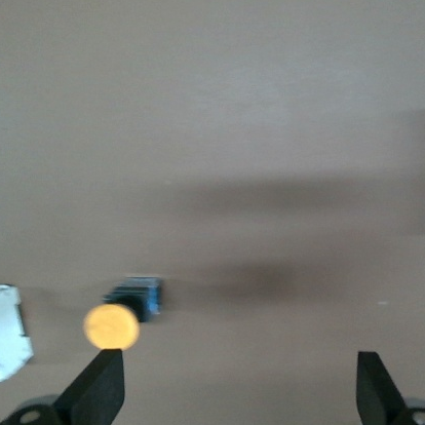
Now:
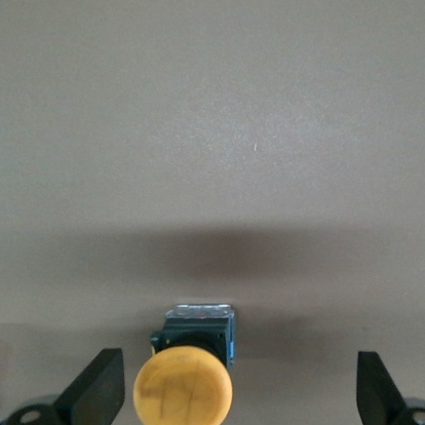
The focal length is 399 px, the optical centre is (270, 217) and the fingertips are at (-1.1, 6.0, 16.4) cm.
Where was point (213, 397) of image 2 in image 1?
[124, 330]
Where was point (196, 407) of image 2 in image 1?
[116, 334]
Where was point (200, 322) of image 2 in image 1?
[133, 290]
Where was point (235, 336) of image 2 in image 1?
[158, 297]
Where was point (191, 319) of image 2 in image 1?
[129, 288]
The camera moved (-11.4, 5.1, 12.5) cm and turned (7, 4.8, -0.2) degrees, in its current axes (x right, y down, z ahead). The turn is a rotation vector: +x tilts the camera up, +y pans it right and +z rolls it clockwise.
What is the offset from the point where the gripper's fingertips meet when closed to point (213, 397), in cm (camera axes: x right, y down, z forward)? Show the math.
Match in image 1: (124, 330)
Lens distortion: small
With the camera's turn undone = (124, 330) rotated by (-7, -4.8, 0.2) degrees = (77, 390)
Parallax in x = 77 - 213 = -136 px
Pixels from centre = 77 - 270 = -193 px
Depth = (focal length * move right - pixels from centre * move ahead) / parallax = (399 * (-11.4) - (-193) * 12.5) / (-136) = (-4548.6 - (-2412.5)) / (-136) = -2136.1 / (-136) = 15.7 cm
Right of the camera = (x - centre x) * depth / focal length = (213 - 270) * 15.7 / 399 = -2.2 cm
Down from the camera = (y - centre y) * depth / focal length = (397 - 217) * 15.7 / 399 = 7.1 cm
From the fingertips = (right, down, depth) - fingertips = (-2.2, 7.1, 15.7) - (-1.1, 6.0, 16.4) = (-1.1, 1.1, -0.7) cm
If I closed now, would that point be between the fingertips? maybe
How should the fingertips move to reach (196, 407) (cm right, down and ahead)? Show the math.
Match in image 1: (116, 334)
Lens distortion: small
With the camera's turn undone = (116, 334) rotated by (-7, -4.8, 0.2) degrees = (67, 394)
Parallax in x = 67 - 196 = -129 px
Pixels from centre = 67 - 270 = -203 px
Depth = (focal length * move right - pixels from centre * move ahead) / parallax = (399 * (-11.4) - (-203) * 12.5) / (-129) = (-4548.6 - (-2537.5)) / (-129) = -2011.1 / (-129) = 15.6 cm
Right of the camera = (x - centre x) * depth / focal length = (196 - 270) * 15.6 / 399 = -2.9 cm
Down from the camera = (y - centre y) * depth / focal length = (407 - 217) * 15.6 / 399 = 7.4 cm
From the fingertips = (right, down, depth) - fingertips = (-2.9, 7.4, 15.6) - (-1.1, 6.0, 16.4) = (-1.8, 1.4, -0.8) cm
If I closed now, would that point be between the fingertips? maybe
